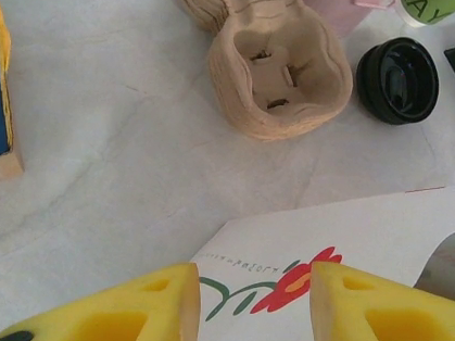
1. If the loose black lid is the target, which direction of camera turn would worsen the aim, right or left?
Left.
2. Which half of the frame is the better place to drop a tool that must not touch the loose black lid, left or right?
Left.
